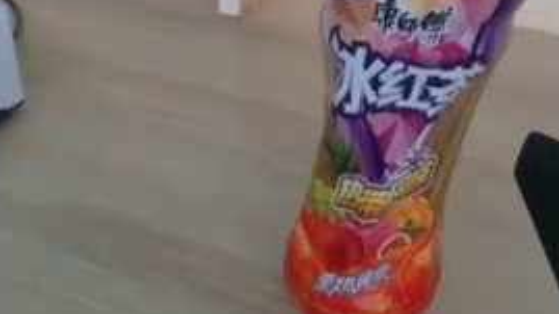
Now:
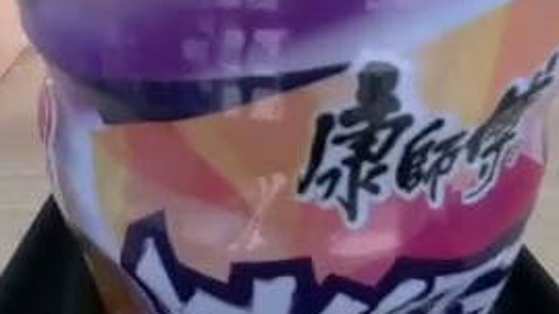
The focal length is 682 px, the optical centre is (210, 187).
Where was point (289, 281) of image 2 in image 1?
moved
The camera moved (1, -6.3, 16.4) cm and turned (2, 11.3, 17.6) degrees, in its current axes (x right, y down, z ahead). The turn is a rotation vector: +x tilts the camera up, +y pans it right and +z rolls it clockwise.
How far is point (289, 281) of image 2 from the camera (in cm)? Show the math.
In image 1: it moved, so can't triangulate
Depth by eye ≈ 7.1 cm
